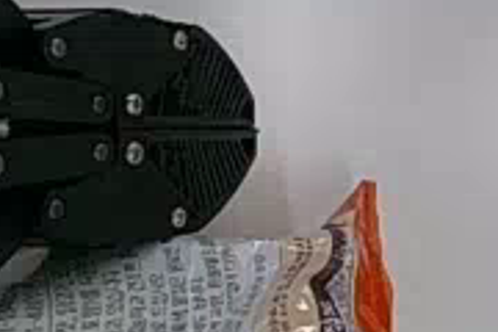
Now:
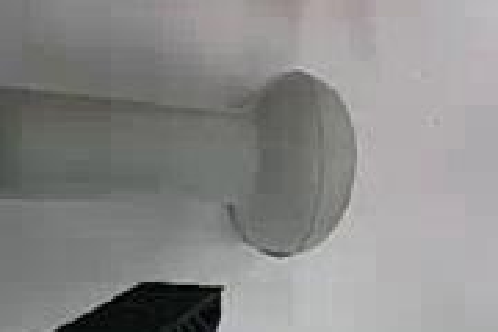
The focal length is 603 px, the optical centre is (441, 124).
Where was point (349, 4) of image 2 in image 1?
out of view
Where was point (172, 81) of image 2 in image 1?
out of view
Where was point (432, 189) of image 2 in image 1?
out of view
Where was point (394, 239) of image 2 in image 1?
out of view
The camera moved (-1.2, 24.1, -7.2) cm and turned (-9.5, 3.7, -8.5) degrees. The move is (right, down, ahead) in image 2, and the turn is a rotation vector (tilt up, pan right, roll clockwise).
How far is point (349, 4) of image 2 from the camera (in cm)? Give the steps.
Same point in image 1: out of view, so can't triangulate
Depth ≈ 33.2 cm
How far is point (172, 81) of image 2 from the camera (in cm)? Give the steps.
Same point in image 1: out of view, so can't triangulate
Depth ≈ 24.4 cm
